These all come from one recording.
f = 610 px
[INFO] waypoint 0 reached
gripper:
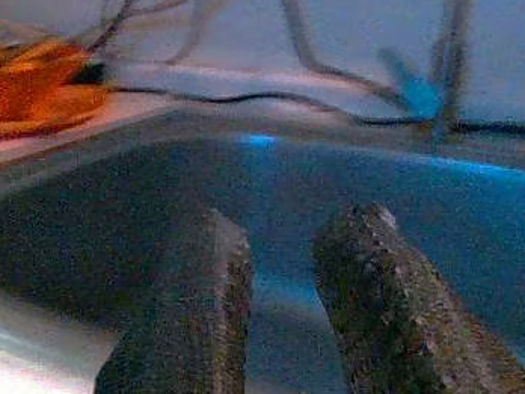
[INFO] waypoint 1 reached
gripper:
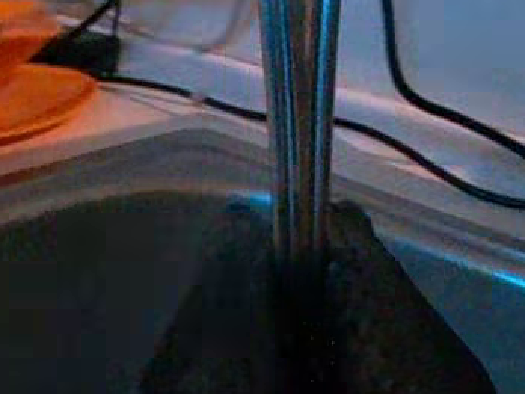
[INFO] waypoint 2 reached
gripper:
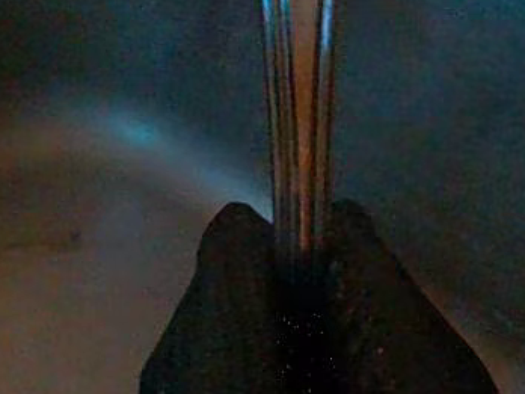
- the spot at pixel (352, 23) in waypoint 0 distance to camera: 0.573 m
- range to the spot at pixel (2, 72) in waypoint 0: 0.480 m
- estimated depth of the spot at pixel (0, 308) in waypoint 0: 0.231 m
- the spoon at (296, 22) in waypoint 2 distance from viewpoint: 0.083 m
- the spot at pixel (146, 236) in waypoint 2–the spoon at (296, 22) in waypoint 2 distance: 0.207 m
